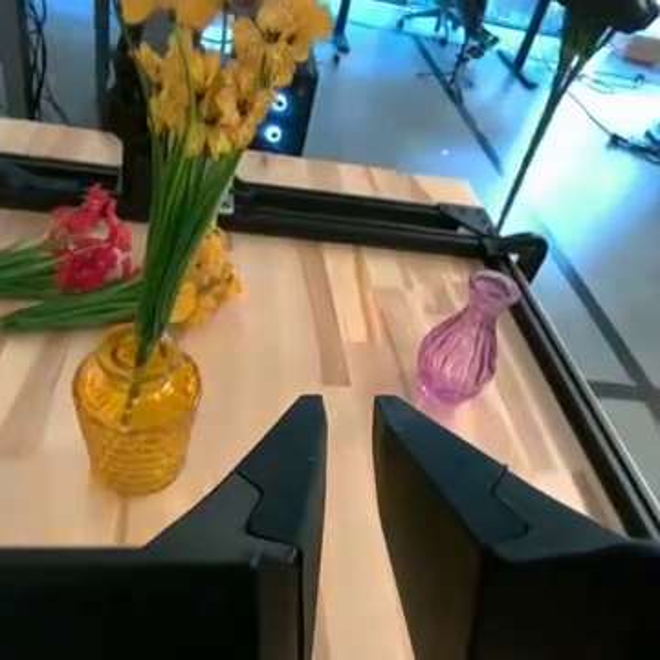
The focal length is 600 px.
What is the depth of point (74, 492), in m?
0.364
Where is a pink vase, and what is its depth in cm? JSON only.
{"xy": [457, 351], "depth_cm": 44.8}
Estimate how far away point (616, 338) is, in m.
2.072
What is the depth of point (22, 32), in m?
1.431
